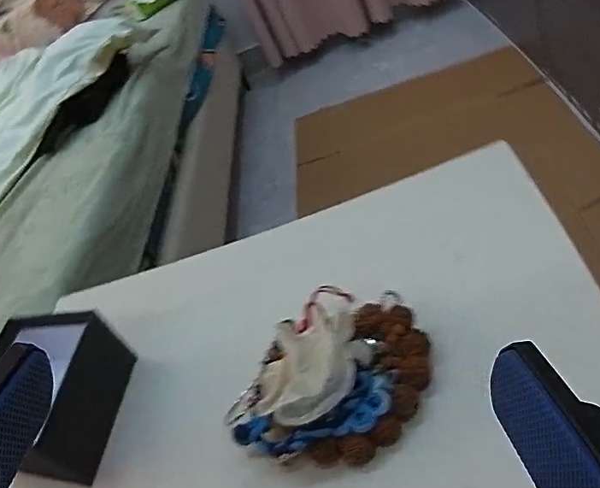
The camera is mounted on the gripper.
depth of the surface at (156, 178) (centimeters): 83
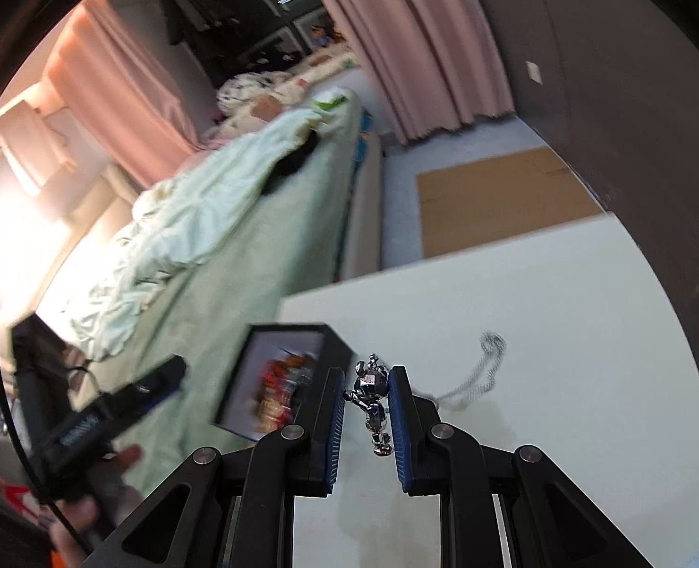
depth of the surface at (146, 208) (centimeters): 125
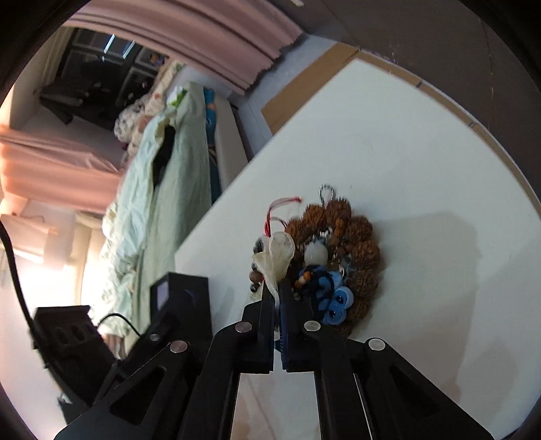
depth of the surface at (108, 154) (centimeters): 149
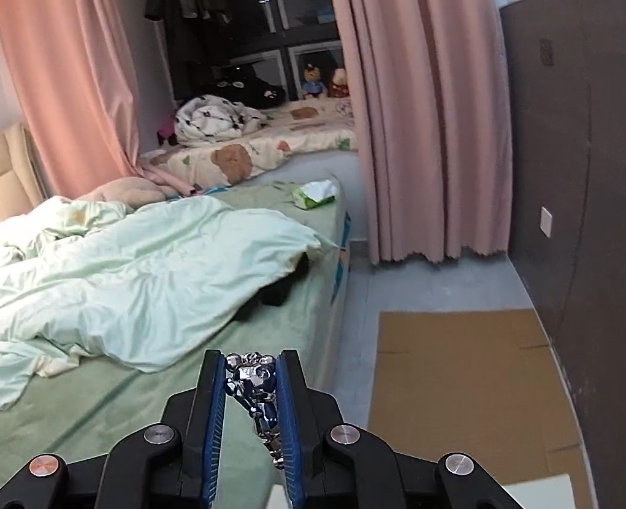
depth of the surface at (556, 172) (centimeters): 112
